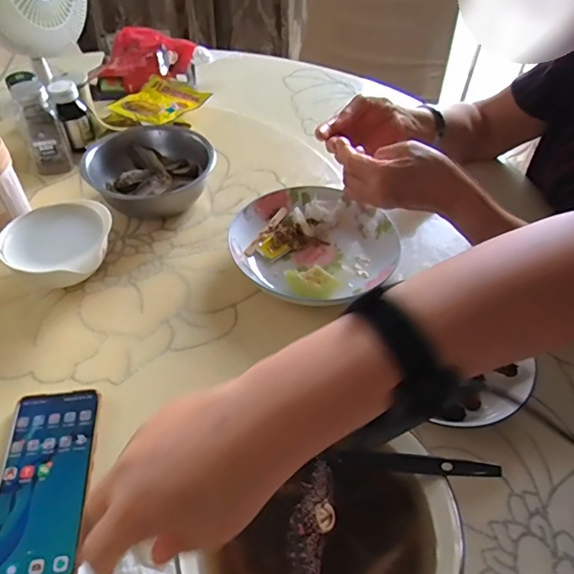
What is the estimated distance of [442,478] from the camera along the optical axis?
370 mm

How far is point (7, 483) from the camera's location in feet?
1.288

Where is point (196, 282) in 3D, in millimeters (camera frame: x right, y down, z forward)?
(-103, -5, 549)

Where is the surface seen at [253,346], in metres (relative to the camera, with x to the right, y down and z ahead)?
(-0.034, 0.059, 0.485)

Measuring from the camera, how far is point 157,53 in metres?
0.803

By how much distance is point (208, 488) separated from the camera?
223mm

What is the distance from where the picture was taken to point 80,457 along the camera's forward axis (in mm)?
408

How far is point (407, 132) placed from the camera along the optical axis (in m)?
0.618

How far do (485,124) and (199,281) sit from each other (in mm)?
483

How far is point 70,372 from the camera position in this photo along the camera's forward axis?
47.1 centimetres

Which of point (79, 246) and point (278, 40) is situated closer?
point (79, 246)

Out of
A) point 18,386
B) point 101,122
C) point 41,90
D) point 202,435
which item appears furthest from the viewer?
point 101,122

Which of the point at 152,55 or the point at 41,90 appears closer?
the point at 41,90

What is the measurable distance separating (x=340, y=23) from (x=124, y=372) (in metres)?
1.245

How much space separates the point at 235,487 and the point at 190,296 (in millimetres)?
332

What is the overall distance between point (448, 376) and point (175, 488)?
0.460ft

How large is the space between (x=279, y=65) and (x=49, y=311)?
67.2 centimetres

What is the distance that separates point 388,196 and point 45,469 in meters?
0.399

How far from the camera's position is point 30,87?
611mm

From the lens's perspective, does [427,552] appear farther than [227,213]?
No

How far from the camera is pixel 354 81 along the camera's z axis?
92.8 cm

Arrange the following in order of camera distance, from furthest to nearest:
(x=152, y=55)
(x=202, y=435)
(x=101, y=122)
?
(x=152, y=55), (x=101, y=122), (x=202, y=435)

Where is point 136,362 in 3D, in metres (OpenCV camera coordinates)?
(-0.149, 0.074, 0.478)
